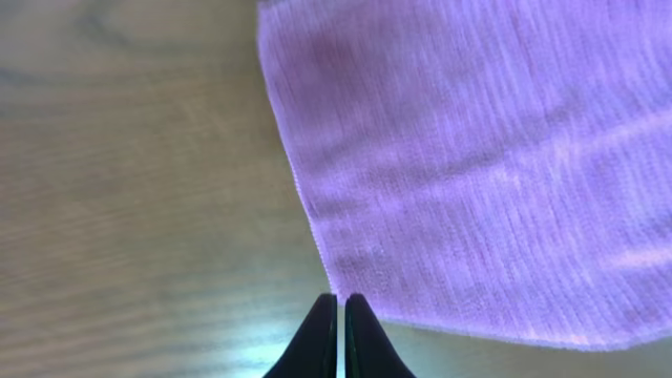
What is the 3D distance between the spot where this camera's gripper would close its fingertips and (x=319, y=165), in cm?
13.3

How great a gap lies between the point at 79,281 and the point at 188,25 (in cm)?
17.6

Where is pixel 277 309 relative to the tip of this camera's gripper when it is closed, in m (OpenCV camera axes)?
(-0.038, 0.042, 0.121)

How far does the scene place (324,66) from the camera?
0.219 metres

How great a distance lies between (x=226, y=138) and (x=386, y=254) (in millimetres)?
127

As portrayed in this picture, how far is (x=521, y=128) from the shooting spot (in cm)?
22.0

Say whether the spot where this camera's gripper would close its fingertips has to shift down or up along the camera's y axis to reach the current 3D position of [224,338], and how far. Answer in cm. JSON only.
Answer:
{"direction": "down", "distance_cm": 6.1}

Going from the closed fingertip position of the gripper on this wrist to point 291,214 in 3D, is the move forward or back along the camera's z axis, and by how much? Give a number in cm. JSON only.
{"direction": "forward", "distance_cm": 12.2}

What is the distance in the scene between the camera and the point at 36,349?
210 millimetres

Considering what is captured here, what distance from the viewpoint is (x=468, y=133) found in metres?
0.220

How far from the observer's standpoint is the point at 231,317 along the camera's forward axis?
0.705 ft

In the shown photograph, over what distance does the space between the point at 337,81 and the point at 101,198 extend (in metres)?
0.167

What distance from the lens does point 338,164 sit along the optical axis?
21.9 cm

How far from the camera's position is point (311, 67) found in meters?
0.219

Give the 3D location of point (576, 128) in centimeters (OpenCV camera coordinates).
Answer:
(15.6, -4.0, 22.1)

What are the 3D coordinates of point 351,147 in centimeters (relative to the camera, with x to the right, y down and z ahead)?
(0.8, -2.7, 21.9)

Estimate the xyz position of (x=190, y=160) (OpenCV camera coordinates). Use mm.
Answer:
(-94, -19, 216)

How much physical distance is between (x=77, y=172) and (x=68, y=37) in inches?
3.41

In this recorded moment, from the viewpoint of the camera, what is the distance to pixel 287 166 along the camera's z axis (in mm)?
218

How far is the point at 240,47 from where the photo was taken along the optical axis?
0.218 metres

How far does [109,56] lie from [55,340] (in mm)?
182

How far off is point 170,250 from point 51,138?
103 mm
